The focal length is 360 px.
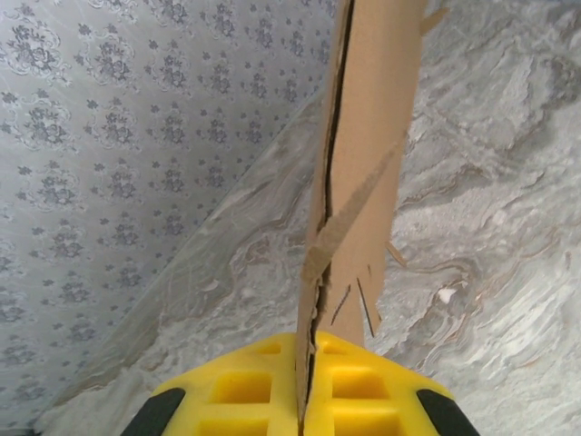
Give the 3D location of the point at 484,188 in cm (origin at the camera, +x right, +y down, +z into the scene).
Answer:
(27.5, -4.4, 51.4)

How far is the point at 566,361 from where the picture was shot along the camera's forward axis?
15.15 inches

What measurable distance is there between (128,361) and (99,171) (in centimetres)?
30.8

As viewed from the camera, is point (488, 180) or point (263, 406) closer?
point (263, 406)

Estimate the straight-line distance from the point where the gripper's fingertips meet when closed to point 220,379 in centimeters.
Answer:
3.0

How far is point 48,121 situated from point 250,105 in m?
0.324

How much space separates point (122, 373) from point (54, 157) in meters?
0.348

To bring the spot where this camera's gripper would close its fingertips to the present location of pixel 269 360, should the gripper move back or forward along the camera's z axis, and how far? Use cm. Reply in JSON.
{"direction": "back", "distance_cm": 1.9}

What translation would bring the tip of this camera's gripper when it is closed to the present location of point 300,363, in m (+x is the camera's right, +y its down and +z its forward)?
(0.000, -0.006, -0.022)

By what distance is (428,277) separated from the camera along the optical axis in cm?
48.0

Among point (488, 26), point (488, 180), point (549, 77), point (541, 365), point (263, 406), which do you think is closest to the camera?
point (263, 406)

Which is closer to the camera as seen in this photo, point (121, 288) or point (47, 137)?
point (47, 137)

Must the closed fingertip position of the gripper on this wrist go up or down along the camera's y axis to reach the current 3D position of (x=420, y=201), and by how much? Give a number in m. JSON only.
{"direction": "up", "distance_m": 0.061}

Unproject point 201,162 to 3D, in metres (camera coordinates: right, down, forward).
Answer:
(-0.164, -0.099, 0.628)

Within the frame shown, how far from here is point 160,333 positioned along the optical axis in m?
0.581

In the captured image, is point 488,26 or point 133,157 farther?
point 488,26

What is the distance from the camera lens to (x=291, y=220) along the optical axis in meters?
0.601

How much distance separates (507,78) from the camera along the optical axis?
0.593 m

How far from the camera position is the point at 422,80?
65.5 cm

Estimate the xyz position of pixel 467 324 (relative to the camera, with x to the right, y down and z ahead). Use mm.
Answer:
(213, 131, 436)

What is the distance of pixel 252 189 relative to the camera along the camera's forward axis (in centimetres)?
66.7

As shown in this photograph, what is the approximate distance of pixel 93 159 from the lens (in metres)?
0.492

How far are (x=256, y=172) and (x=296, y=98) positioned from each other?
18.3 cm

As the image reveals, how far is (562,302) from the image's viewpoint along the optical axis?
0.413 metres

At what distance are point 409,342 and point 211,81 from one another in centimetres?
48.8

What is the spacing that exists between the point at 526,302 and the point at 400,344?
158 mm

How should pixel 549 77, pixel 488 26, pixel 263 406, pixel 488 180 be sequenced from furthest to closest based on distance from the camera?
pixel 488 26 > pixel 549 77 > pixel 488 180 > pixel 263 406
